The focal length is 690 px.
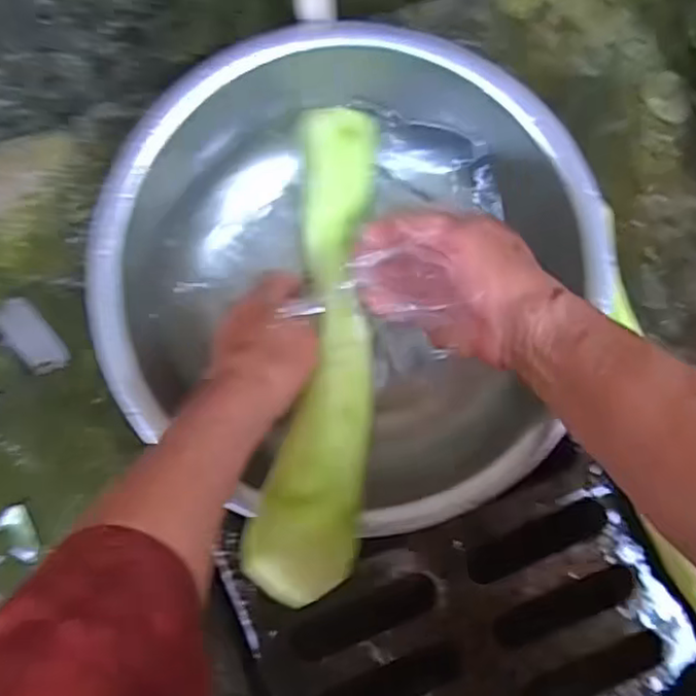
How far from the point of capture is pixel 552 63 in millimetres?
539

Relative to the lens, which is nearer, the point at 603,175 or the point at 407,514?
the point at 407,514

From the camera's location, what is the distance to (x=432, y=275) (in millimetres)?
421

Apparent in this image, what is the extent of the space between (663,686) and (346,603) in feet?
0.786

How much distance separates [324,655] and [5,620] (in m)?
0.297

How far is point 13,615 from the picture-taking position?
0.245 meters

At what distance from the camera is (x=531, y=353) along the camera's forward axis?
1.218ft

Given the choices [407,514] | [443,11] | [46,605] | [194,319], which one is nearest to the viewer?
[46,605]

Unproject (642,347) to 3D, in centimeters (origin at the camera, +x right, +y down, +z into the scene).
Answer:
(14.4, 0.0, 33.5)

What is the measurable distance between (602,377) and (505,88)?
214 millimetres

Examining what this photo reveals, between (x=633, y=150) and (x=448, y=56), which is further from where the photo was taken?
(x=633, y=150)

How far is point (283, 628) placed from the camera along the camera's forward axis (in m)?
0.495

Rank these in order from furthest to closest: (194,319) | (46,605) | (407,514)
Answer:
(194,319)
(407,514)
(46,605)

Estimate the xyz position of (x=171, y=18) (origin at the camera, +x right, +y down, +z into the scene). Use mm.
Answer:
(-114, -214, 445)

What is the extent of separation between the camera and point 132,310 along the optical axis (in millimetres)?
433

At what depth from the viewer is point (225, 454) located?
343 mm

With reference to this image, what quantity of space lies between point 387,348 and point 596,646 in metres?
0.268

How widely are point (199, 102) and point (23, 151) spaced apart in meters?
0.170

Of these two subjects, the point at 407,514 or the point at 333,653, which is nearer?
the point at 407,514

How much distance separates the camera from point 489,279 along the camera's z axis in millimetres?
379

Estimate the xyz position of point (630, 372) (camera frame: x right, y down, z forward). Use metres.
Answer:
(0.134, 0.011, 0.326)

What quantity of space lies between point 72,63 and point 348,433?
0.308 m

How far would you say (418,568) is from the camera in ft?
1.651
